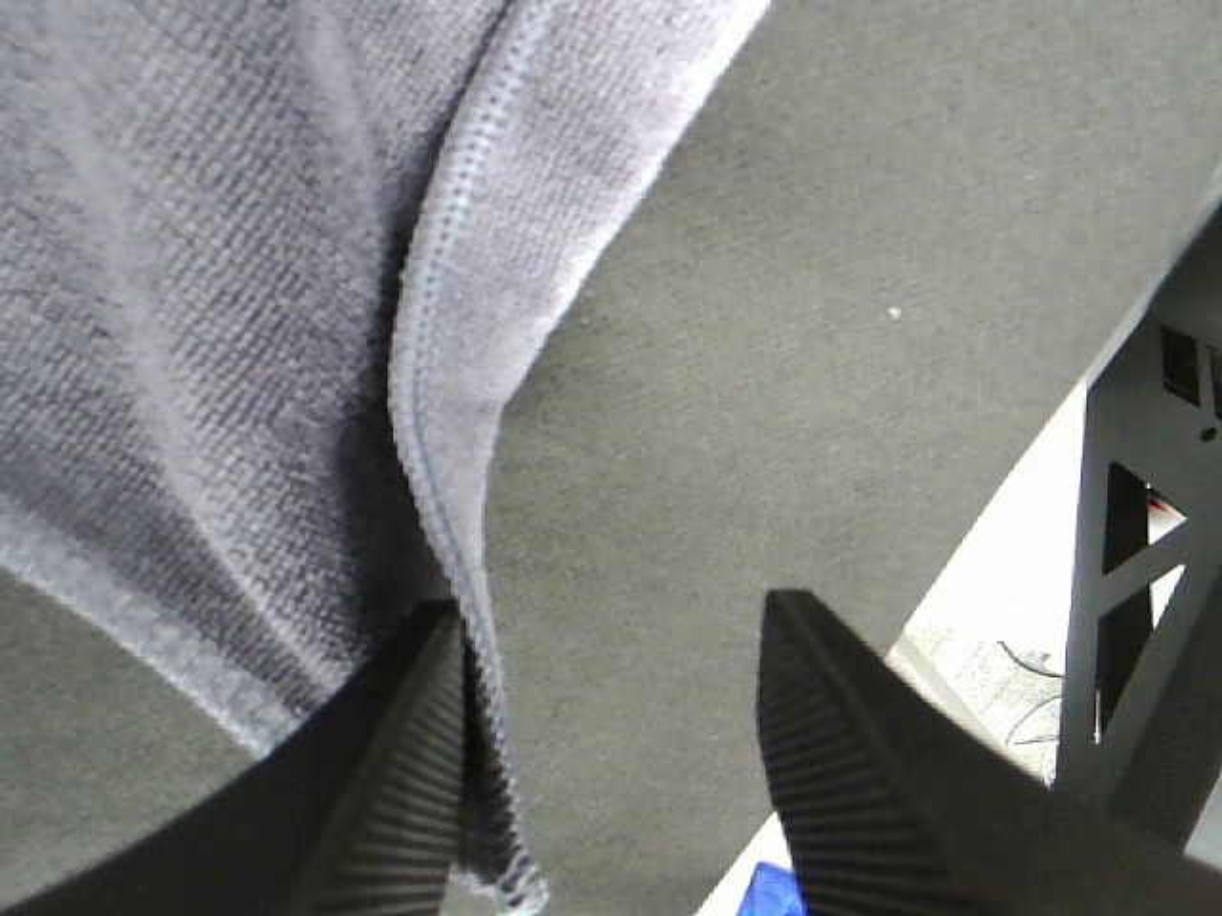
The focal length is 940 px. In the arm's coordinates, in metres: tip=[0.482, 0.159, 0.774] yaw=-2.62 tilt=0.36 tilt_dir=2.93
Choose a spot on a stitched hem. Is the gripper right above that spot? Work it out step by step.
Stitched hem: at (411, 382)
Going straight down, the gripper lands at: (532, 459)
Error right in the picture ≈ -0.018 m
Error up in the picture ≈ 0.024 m
Picture right, in the arm's axes = (cos(yaw), sin(yaw)) = (cos(-2.62), sin(-2.62)) = (-0.867, -0.498)
Picture up, in the arm's axes = (-sin(yaw), cos(yaw)) = (0.498, -0.867)
Move = error right · picture right + error up · picture up = -0.018 · (-0.867, -0.498) + 0.024 · (0.498, -0.867) = (0.028, -0.012) m
Goal = tip + move = (0.482, 0.159) + (0.028, -0.012) = (0.510, 0.147) m
Distance to move = √(0.028² + (-0.012)²) = 0.030 m
Lined up (within 0.02 m)? 0.030 ≥ 0.02, so no
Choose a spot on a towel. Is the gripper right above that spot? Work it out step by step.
Towel: at (193, 287)
Going straight down, the gripper lands at: (532, 459)
Error right in the picture ≈ -0.043 m
Error up in the picture ≈ 0.041 m
Picture right, in the arm's axes = (cos(yaw), sin(yaw)) = (cos(-2.62), sin(-2.62)) = (-0.867, -0.498)
Picture up, in the arm's axes = (-sin(yaw), cos(yaw)) = (0.498, -0.867)
Move = error right · picture right + error up · picture up = -0.043 · (-0.867, -0.498) + 0.041 · (0.498, -0.867) = (0.058, -0.014) m
Goal = tip + move = (0.482, 0.159) + (0.058, -0.014) = (0.540, 0.145) m
Distance to move = √(0.058² + (-0.014)²) = 0.060 m
Lined up (within 0.02 m)? 0.060 ≥ 0.02, so no
